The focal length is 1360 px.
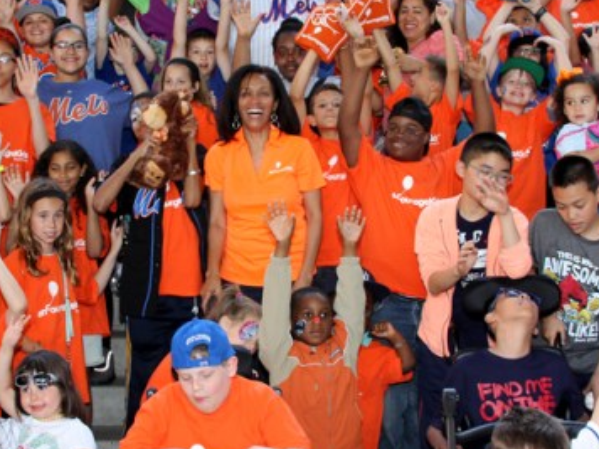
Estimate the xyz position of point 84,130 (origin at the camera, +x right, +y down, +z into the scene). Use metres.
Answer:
(-1.23, -0.54, 7.73)

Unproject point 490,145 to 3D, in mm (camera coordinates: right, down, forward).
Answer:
(871, -361, 6221)

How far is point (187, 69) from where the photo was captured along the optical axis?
289 inches

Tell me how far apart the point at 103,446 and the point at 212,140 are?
6.23 feet

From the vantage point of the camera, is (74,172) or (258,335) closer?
(258,335)

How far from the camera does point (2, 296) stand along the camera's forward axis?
639 cm

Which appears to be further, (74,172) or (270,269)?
(74,172)

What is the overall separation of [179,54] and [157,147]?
151cm

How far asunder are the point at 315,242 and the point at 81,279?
1.23 m

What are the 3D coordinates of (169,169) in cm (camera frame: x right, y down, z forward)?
(-65, -28, 672)

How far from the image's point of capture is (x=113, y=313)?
802 centimetres

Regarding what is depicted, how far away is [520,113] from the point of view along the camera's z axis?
759 centimetres

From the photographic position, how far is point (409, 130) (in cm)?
684

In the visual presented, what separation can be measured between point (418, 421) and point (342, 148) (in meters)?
1.42

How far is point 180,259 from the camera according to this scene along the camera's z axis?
6796 mm

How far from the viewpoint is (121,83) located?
28.0ft

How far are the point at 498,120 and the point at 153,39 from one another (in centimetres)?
241

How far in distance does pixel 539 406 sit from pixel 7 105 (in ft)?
12.2

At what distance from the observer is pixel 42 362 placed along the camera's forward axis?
5314mm

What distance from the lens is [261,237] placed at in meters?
6.63

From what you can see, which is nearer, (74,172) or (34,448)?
(34,448)
